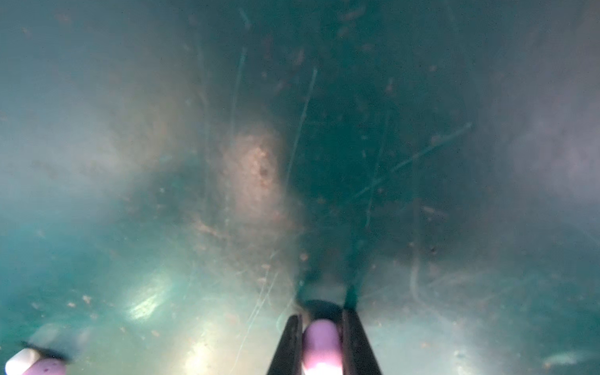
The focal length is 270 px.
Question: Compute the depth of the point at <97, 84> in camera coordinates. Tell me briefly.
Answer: Somewhere near 6.3 cm.

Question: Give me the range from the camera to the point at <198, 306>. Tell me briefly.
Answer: It's about 10.7 cm away.

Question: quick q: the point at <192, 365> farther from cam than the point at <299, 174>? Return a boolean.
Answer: True

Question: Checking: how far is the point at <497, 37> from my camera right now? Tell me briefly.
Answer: The point at <497, 37> sits about 4.5 cm away.

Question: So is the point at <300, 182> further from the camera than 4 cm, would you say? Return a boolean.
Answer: True

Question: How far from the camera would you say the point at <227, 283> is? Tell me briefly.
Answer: 9.6 cm or so.

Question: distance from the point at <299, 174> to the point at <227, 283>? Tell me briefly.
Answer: About 5.2 cm.

